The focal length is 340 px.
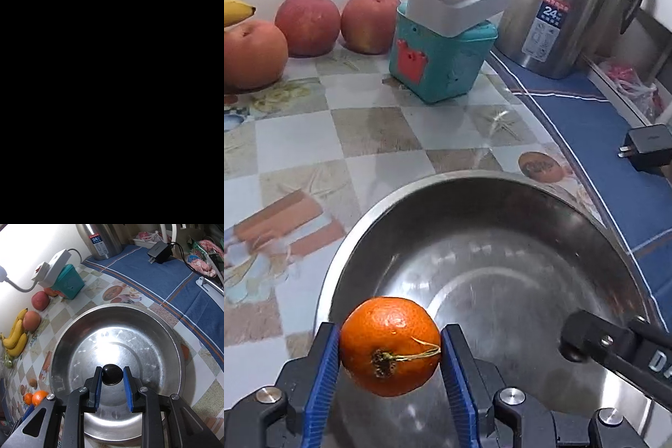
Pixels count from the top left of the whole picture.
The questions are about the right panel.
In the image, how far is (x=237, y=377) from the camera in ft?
0.475

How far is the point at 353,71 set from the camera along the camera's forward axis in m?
0.317

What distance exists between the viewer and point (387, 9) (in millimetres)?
311

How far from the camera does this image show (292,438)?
6.0 cm

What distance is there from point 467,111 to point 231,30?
0.246m

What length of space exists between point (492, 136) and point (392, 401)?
0.246 meters

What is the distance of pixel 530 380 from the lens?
0.654 feet

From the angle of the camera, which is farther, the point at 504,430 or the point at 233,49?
the point at 233,49

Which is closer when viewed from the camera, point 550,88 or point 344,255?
point 344,255

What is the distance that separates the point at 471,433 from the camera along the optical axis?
70 mm

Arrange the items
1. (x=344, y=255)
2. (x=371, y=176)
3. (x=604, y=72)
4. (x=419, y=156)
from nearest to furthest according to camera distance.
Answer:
(x=344, y=255), (x=371, y=176), (x=419, y=156), (x=604, y=72)

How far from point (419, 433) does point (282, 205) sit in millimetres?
171

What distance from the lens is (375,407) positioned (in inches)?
6.22

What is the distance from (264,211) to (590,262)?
245 millimetres

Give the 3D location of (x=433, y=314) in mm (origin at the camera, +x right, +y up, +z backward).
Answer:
(-8, -56, -204)

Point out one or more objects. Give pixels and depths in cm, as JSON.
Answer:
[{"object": "steel thermos jug", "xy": [567, 0], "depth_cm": 35.2}, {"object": "desk", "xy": [293, 142], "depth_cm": 24.1}, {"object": "teal box", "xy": [441, 60], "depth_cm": 27.7}, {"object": "big steel bowl", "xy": [490, 208], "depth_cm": 24.4}]

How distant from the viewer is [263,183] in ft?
0.702

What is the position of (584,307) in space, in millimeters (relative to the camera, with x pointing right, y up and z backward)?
(108, -61, -242)
